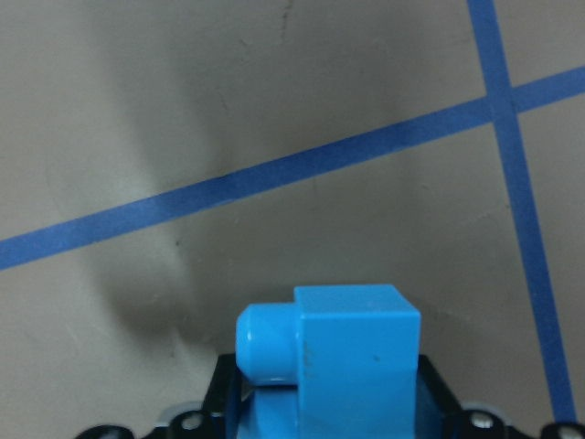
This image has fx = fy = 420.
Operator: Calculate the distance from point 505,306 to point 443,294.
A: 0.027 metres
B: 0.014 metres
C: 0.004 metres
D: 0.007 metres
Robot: A
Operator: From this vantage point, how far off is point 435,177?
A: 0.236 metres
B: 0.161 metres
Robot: B
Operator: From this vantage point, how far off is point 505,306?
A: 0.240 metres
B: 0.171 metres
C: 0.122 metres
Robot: B
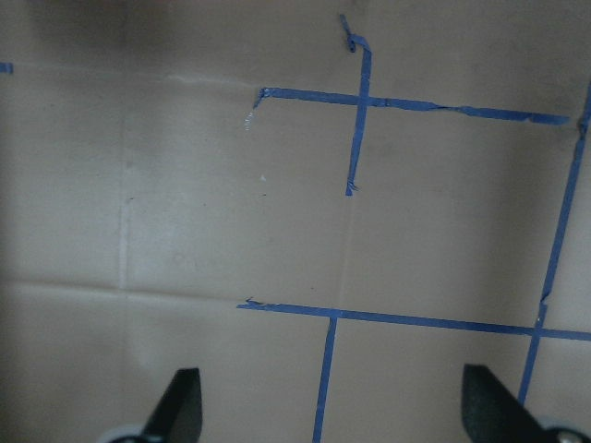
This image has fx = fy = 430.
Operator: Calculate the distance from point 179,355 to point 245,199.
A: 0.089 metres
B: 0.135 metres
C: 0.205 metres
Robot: C
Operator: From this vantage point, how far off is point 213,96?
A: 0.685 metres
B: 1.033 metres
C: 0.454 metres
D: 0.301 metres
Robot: C
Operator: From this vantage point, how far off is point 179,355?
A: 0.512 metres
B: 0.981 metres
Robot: A
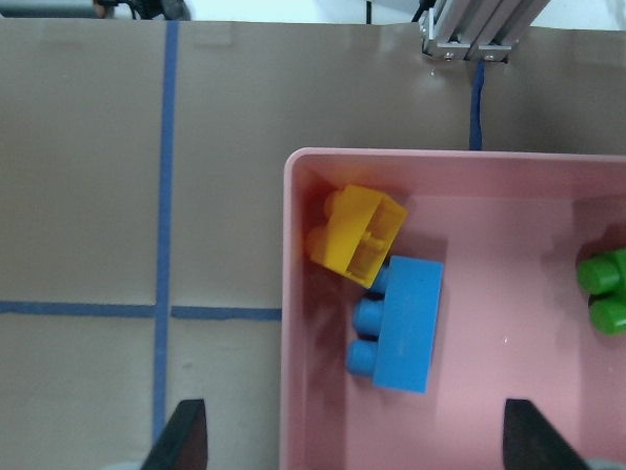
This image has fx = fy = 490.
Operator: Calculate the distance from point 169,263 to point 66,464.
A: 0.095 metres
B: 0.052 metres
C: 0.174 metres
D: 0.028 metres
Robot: C
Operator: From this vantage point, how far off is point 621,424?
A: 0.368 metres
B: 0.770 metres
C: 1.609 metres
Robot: A
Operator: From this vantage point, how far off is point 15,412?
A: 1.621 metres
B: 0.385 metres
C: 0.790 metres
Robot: B
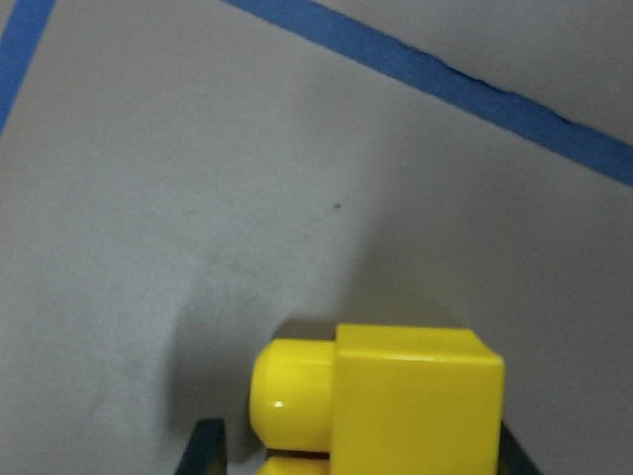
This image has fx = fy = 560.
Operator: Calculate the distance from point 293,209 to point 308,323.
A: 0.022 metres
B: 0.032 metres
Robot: B
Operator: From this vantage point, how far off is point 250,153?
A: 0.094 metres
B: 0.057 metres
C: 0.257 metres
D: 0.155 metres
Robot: D
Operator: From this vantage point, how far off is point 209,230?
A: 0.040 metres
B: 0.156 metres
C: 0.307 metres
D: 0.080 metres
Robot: B
